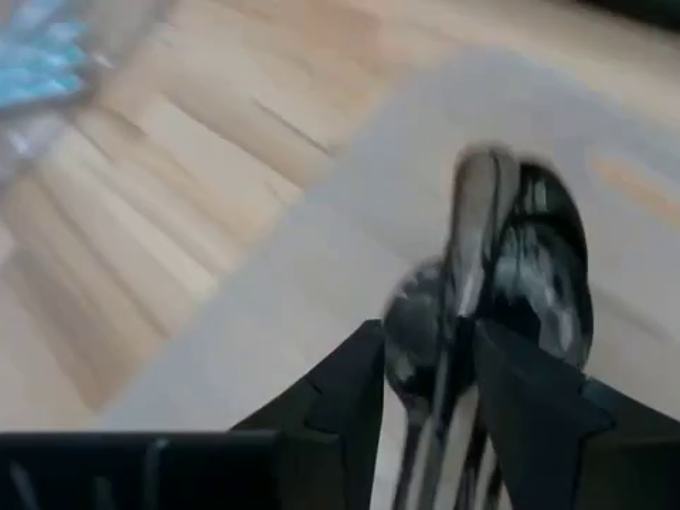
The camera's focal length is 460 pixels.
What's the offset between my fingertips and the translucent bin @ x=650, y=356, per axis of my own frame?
Head 74 mm to the right, 27 mm down and 32 mm forward.
